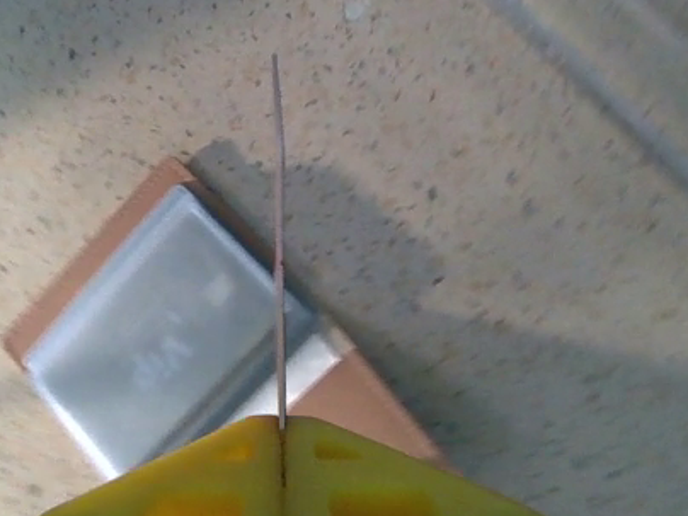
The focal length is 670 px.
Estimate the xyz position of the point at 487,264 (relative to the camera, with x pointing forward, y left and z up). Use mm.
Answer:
(229, -47, -2)

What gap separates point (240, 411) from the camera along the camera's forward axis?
23.2cm

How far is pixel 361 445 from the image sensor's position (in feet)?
0.272

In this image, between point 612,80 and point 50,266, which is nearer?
point 612,80

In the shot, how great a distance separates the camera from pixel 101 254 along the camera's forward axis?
24.7 cm

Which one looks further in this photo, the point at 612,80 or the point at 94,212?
the point at 94,212

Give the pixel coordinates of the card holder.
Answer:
(162, 341)

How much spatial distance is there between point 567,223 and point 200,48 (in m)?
0.147

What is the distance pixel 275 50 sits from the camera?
0.243 m

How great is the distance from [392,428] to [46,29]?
20.8 cm

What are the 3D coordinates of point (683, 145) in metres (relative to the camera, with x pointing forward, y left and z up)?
(0.218, -0.106, 0.036)

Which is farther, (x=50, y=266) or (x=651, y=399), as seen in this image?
(x=50, y=266)

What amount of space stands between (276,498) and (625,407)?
18.1 cm

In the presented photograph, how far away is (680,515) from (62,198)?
0.241m

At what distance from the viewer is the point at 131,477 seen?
7.3 centimetres

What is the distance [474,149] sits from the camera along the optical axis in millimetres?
230

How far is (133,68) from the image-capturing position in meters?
0.253

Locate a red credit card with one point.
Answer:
(278, 215)

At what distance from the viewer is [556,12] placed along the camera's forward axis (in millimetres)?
224
